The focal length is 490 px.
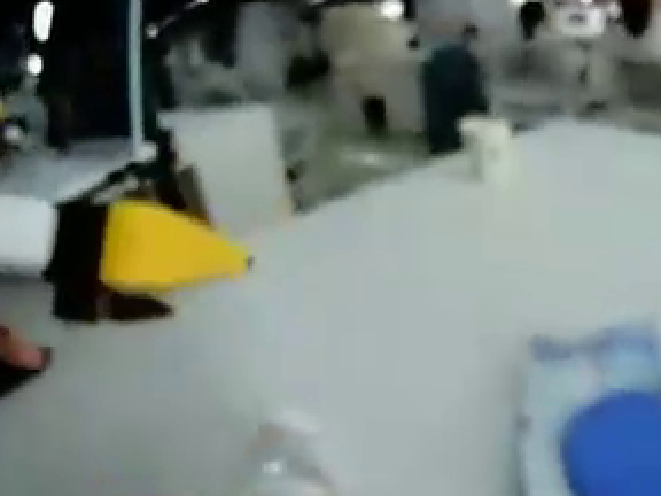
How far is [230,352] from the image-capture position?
0.401 m

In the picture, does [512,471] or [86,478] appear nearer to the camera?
[512,471]

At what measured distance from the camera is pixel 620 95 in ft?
6.178

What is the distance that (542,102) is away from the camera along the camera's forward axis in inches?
98.86

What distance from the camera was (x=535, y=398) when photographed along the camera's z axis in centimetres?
26.6

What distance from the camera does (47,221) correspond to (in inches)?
5.28

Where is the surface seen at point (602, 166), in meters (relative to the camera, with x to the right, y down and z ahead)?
(0.419, -0.139, 0.673)

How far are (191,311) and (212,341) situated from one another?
2.87 inches

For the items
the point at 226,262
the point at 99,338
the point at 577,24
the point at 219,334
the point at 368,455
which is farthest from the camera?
the point at 577,24

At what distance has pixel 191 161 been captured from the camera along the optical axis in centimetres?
186.4

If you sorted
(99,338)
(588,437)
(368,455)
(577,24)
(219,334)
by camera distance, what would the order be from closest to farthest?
(588,437)
(368,455)
(219,334)
(99,338)
(577,24)

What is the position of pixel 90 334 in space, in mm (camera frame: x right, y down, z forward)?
(-268, 86, 488)

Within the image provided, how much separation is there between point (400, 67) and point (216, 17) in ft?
7.048

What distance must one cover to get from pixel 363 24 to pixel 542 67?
9.459 feet

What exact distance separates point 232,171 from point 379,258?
157.2cm

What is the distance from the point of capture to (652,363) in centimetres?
26.0

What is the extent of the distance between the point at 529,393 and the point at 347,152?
4.035 m

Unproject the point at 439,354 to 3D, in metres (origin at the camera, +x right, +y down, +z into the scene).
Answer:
(0.079, 0.078, 0.343)

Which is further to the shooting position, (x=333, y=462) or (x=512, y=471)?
(x=333, y=462)

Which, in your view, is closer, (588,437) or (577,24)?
(588,437)

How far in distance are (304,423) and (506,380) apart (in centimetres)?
13.8

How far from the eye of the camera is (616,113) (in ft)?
6.396

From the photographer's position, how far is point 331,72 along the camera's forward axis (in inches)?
198.22
